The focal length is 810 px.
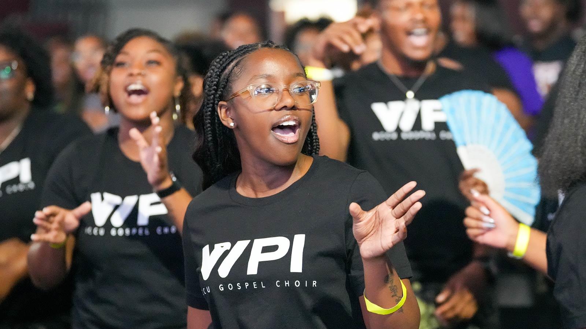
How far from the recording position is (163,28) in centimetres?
1241

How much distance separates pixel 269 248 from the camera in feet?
8.16

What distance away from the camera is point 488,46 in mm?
6402

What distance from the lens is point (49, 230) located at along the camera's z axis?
337 centimetres

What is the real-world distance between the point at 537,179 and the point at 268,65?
1.03 meters

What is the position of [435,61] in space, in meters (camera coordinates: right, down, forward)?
(0.72, -0.52, 4.07)

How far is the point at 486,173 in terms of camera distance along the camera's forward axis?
3.78 metres

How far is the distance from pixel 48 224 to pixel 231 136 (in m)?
0.97

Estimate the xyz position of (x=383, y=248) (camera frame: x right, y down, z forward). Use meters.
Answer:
(0.25, 0.23, 2.18)

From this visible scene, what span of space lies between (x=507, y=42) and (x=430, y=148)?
2.93 metres

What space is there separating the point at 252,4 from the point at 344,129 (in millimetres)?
8485

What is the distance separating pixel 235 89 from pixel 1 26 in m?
2.67

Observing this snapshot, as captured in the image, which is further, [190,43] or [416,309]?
[190,43]

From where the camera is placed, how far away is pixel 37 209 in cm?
409

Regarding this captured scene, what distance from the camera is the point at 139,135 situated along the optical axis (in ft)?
10.8

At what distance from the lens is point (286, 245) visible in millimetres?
2459

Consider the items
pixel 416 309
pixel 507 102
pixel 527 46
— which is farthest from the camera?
pixel 527 46

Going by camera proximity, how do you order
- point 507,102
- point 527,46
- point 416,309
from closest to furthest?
point 416,309, point 507,102, point 527,46

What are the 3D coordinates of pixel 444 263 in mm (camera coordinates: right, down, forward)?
(710, 465, 3771)

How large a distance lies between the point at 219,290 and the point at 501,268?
8.93 ft

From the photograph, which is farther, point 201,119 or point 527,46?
point 527,46

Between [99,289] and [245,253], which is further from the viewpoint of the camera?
[99,289]

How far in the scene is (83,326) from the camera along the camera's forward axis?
3451mm
